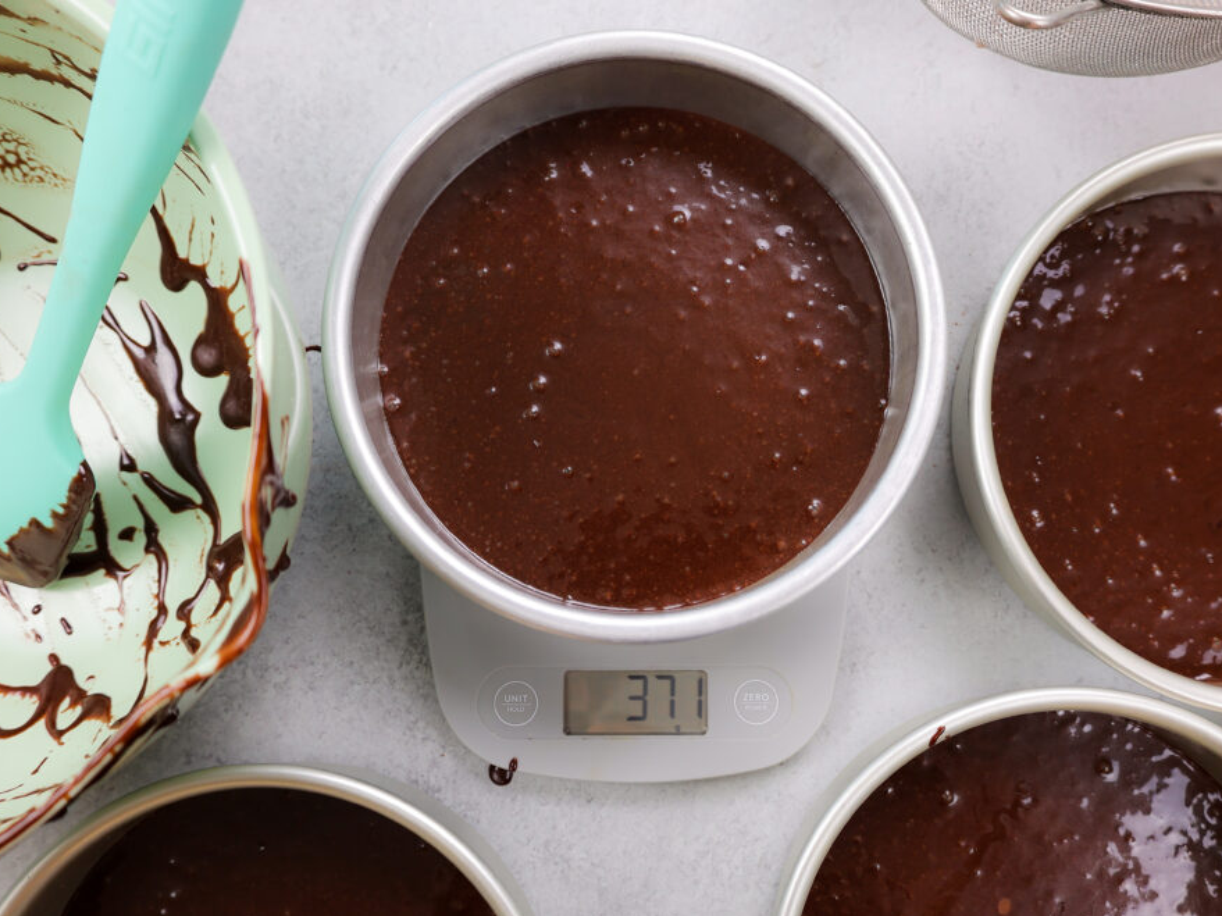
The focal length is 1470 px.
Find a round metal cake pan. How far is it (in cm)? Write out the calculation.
Location: (648, 86)
Edge pixels: (328, 313), (934, 271)
Span in pixels = √((934 − 328)² + (313 − 271)²) = 607 px
True span ≈ 20.7 cm
Depth = focal length × true span ÷ span in pixels = 1470 × 20.7 ÷ 607 = 50.1 cm
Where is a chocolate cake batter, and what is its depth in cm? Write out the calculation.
Location: (636, 356)
Edge pixels: (384, 313), (883, 403)
Span in pixels = √((883 − 384)² + (403 − 313)²) = 507 px
True span ≈ 17.8 cm
Depth = focal length × true span ÷ span in pixels = 1470 × 17.8 ÷ 507 = 51.6 cm
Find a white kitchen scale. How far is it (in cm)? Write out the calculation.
Location: (634, 691)
Edge pixels: (438, 691), (830, 691)
Span in pixels = 830 − 438 = 392 px
True span ≈ 15.1 cm
Depth = focal length × true span ÷ span in pixels = 1470 × 15.1 ÷ 392 = 56.6 cm
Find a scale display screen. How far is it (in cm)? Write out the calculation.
Location: (637, 702)
Edge pixels: (566, 702), (708, 702)
Span in pixels = 708 − 566 = 142 px
True span ≈ 5.5 cm
Depth = focal length × true span ÷ span in pixels = 1470 × 5.5 ÷ 142 = 56.9 cm
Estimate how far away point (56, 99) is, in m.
0.487
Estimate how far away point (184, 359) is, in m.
0.507
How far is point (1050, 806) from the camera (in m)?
0.571
